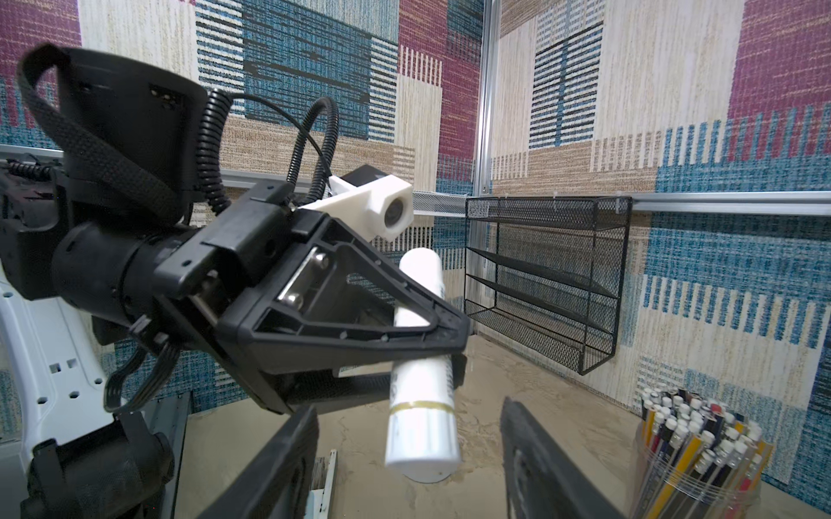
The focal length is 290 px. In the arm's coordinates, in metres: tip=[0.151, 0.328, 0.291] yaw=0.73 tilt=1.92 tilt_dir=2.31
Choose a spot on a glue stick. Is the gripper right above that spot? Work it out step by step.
Glue stick: at (422, 405)
Spot straight below the gripper: (407, 437)
Gap right in the image ≈ 0.005 m
Gap up in the image ≈ 0.007 m
Image right, in the arm's axes = (cos(yaw), sin(yaw)) = (cos(0.73), sin(0.73)) = (0.745, 0.667)
Image up, in the arm's axes = (-sin(yaw), cos(yaw)) = (-0.667, 0.745)
Move = gap right × image right + gap up × image up = 0.005 × (0.745, 0.667) + 0.007 × (-0.667, 0.745) = (-0.001, 0.009) m
Goal = tip + move = (0.151, 0.328) + (-0.001, 0.009) = (0.150, 0.337) m
Length of the move = √((-0.001)² + 0.009²) = 0.009 m
Lined up (within 0.02 m)? 0.009 < 0.02, so yes
